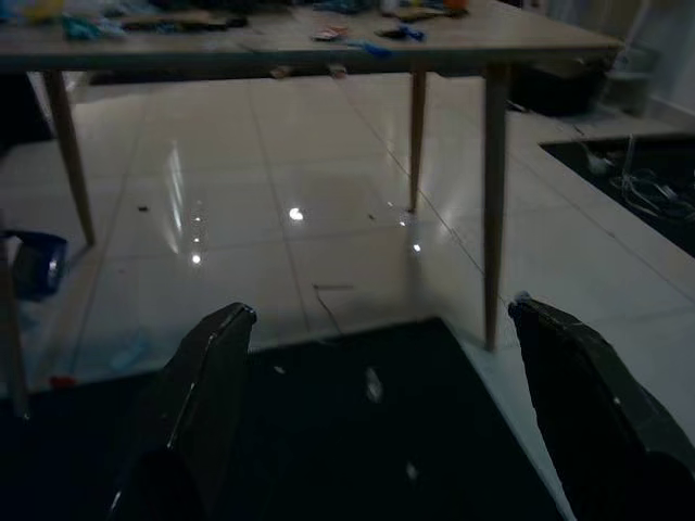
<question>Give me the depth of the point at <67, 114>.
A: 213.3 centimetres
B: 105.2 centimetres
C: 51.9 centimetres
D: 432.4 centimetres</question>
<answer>B: 105.2 centimetres</answer>
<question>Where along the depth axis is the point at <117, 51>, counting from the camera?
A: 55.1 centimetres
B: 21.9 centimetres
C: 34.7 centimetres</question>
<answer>A: 55.1 centimetres</answer>
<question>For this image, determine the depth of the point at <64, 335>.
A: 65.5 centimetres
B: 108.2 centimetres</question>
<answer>B: 108.2 centimetres</answer>
